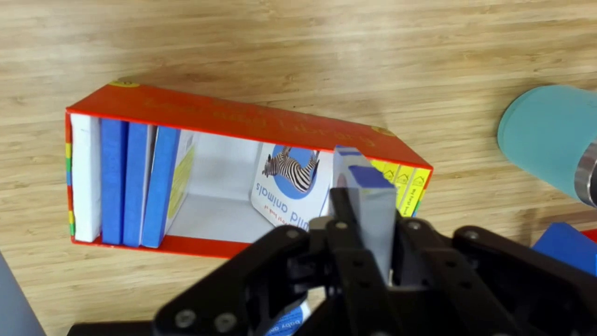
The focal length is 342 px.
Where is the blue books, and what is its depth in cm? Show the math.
Location: (114, 186)
Edges: (101, 181), (124, 182)
Apparent size = sqrt((124 - 101)^2 + (182 - 181)^2) = 23 px
Physical size: about 1.6 cm
Distance from the camera = focal length * physical size / apparent size = 342 * 1.6 / 23 = 23.8 cm
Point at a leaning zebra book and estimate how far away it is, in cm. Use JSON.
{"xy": [291, 186], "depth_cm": 31.1}
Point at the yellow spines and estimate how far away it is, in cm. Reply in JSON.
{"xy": [416, 187], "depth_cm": 27.3}
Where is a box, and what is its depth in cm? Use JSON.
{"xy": [242, 122], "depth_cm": 26.2}
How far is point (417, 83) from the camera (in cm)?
33.5
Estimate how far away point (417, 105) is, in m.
0.345
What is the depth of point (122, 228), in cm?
26.2
